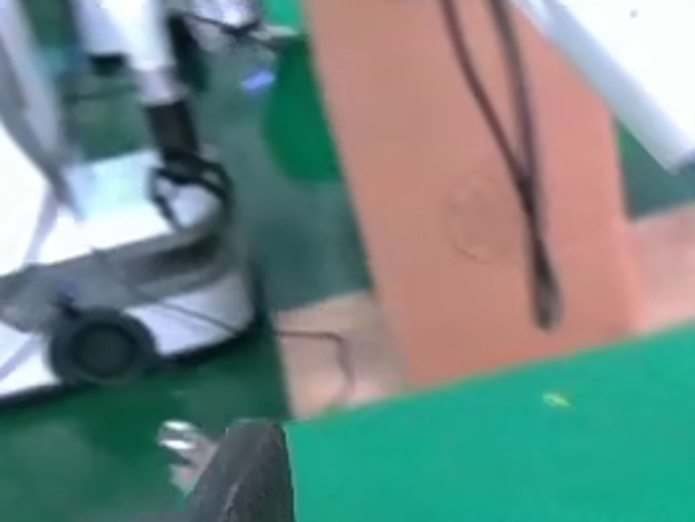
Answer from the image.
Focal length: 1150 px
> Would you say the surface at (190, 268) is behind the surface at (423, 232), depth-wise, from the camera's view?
yes
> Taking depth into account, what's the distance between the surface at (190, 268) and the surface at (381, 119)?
The surface at (190, 268) and the surface at (381, 119) are 2.5 feet apart.
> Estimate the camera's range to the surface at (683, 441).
The z-distance from the camera to the surface at (683, 441) is 2.4 feet.
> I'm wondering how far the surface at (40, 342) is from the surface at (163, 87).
Between the surface at (163, 87) and the surface at (40, 342), the distance is 1.7 feet.
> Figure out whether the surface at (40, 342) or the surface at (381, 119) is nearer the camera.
In the depth comparison of the surface at (381, 119) and the surface at (40, 342), the closer one is the surface at (381, 119).
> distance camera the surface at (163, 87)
The surface at (163, 87) is at a depth of 7.1 feet.
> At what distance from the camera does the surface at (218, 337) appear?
The distance between the lens and the surface at (218, 337) is 7.4 feet.
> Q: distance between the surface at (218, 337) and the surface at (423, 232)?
Straight-line distance, the surface at (218, 337) to the surface at (423, 232): 2.4 feet.
